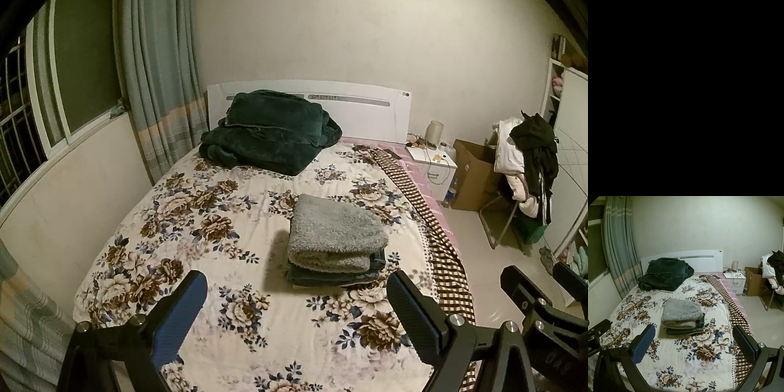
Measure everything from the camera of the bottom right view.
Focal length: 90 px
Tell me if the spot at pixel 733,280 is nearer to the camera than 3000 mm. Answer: Yes
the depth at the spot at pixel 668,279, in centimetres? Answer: Roughly 151.6 cm
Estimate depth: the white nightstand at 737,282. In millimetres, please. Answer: Roughly 1747 mm
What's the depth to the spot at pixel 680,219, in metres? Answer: Roughly 1.513 m
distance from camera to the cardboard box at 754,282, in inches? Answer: Roughly 64.2 in
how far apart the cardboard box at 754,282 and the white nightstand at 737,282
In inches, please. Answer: Roughly 16.2 in
